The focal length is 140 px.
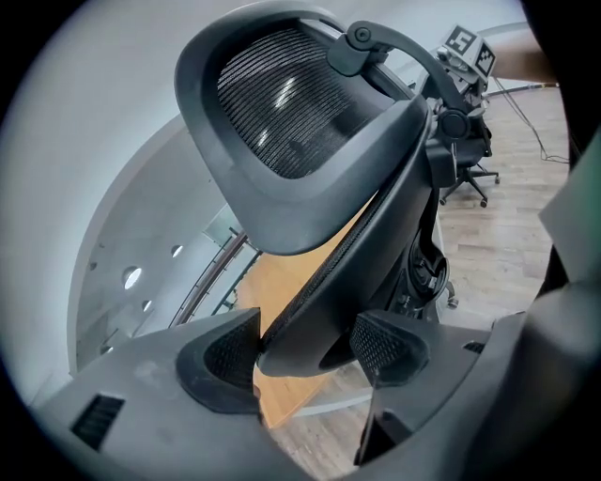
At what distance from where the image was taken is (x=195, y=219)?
468.8 cm

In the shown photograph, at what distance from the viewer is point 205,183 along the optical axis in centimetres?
414.0

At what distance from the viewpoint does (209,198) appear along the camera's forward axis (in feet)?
15.77

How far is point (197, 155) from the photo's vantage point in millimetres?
3154
